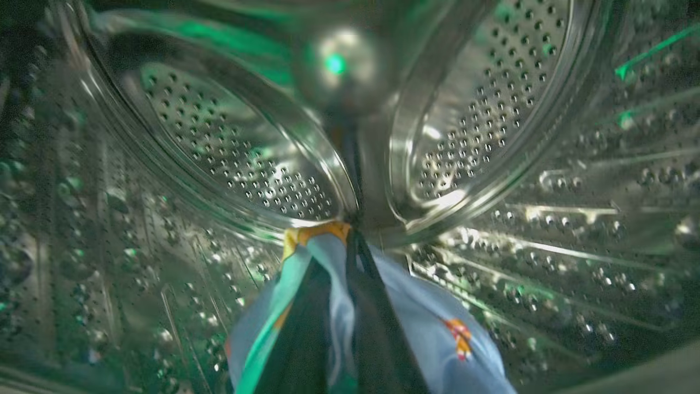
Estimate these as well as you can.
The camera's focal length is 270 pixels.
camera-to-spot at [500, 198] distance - 32.9 centimetres
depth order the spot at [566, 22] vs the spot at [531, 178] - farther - the spot at [531, 178]
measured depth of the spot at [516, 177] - 31.5 centimetres
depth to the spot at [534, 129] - 29.6 centimetres
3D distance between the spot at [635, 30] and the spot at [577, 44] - 4.4 centimetres
